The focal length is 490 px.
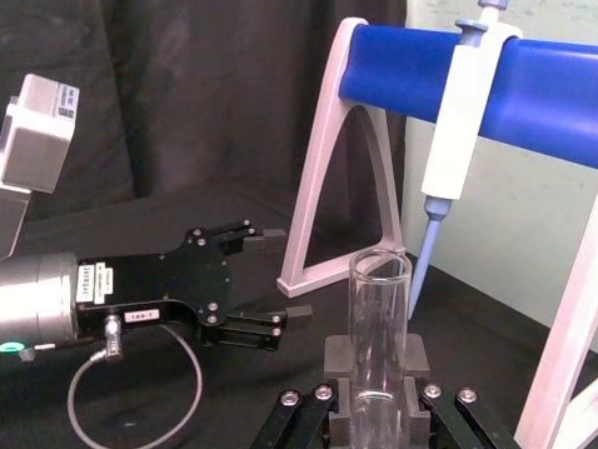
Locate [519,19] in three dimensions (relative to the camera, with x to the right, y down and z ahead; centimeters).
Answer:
(32.4, -30.2, 68.4)

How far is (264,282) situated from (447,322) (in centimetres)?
19.7

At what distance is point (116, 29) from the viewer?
0.654m

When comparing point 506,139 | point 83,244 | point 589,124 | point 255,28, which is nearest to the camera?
point 589,124

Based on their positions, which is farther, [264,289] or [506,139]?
[264,289]

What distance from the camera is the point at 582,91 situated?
0.907 feet

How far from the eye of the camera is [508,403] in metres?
0.392

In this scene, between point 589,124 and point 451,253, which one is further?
point 451,253

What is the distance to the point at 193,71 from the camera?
2.392 feet

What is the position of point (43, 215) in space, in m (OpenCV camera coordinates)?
(-0.351, -0.013, 0.703)

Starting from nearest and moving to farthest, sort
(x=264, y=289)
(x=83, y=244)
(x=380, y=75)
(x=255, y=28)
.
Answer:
(x=380, y=75) → (x=264, y=289) → (x=83, y=244) → (x=255, y=28)

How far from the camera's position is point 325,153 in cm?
47.7

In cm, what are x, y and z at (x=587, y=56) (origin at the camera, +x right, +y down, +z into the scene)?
(17.1, -9.9, 27.3)

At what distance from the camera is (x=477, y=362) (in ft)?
1.427

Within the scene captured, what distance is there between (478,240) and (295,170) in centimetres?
35.5

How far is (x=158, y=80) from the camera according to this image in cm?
71.1

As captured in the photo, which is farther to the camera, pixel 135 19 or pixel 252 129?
pixel 252 129

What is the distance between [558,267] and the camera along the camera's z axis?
758mm

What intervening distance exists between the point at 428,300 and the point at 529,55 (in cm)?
28.7

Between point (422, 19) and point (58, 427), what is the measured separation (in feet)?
2.550

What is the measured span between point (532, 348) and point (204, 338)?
0.306 meters

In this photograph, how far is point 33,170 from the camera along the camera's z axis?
236 millimetres

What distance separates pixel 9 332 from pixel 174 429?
12.0 cm
